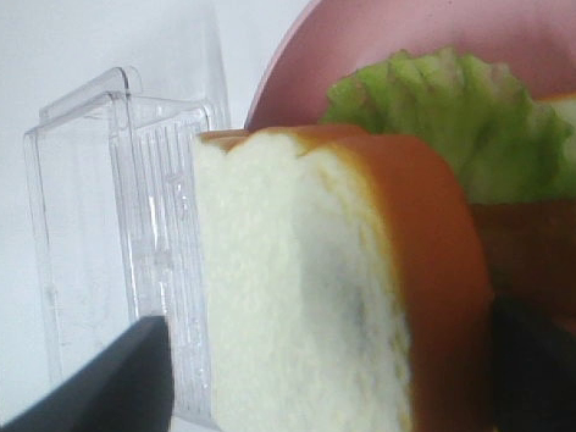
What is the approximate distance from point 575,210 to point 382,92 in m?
0.067

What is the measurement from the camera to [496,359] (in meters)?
0.114

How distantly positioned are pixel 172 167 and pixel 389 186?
242 millimetres

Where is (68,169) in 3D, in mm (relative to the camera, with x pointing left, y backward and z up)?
(143, -408, 31)

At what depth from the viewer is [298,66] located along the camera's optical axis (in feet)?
0.703

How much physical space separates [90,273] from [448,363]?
0.348m

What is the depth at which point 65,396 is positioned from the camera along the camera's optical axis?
8.8cm

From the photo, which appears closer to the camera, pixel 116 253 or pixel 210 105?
pixel 210 105

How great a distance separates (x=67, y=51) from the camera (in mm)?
429

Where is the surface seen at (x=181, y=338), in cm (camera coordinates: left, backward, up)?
(5.9, -34.8, -6.8)

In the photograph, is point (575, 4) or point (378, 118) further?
point (378, 118)

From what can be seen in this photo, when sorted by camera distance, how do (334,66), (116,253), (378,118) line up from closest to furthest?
(378,118)
(334,66)
(116,253)

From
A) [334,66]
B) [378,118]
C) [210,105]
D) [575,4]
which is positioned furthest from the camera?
[210,105]

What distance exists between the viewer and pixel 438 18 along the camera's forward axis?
0.187 m

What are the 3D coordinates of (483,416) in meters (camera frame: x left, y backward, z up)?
(-0.036, -0.112, -0.037)

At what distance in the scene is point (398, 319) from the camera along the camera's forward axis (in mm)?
104

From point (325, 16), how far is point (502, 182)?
3.27 inches

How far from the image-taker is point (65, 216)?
15.81 inches

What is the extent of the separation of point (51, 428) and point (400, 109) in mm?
131

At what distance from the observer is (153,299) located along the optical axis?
1.212ft

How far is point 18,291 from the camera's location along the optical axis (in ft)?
1.869

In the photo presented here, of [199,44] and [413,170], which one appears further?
[199,44]

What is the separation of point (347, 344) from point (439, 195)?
3.3 cm
